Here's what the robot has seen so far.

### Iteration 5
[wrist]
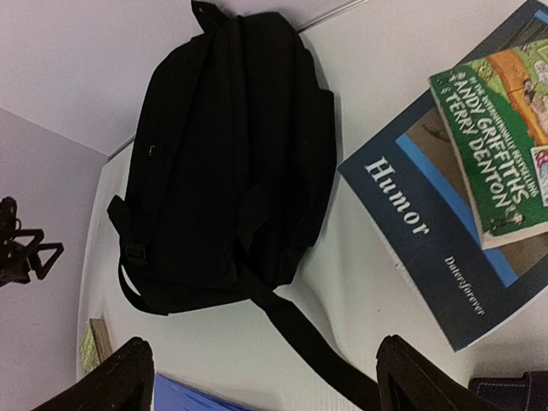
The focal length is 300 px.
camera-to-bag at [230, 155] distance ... 32.1 centimeters
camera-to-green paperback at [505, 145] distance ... 14.1 centimeters
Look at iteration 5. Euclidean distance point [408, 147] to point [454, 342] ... 14.9 centimeters

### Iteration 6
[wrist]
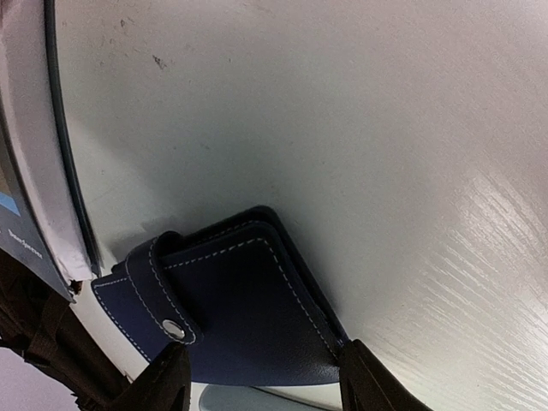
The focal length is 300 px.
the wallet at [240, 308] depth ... 9.4 centimeters

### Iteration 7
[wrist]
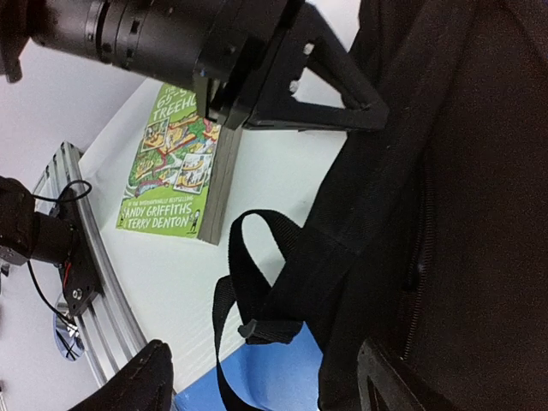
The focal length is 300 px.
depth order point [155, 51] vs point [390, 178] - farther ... Point [390, 178]
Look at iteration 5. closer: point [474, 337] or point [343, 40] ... Point [474, 337]
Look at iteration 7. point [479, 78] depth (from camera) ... 15.4 centimeters
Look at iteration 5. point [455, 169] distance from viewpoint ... 18.5 centimeters
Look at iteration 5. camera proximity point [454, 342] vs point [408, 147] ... Point [454, 342]
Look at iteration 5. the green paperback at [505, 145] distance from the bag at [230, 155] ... 26.2 centimeters
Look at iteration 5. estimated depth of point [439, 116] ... 19.9 centimeters
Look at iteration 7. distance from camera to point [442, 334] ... 14.3 centimeters
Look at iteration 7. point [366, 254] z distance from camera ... 18.4 centimeters
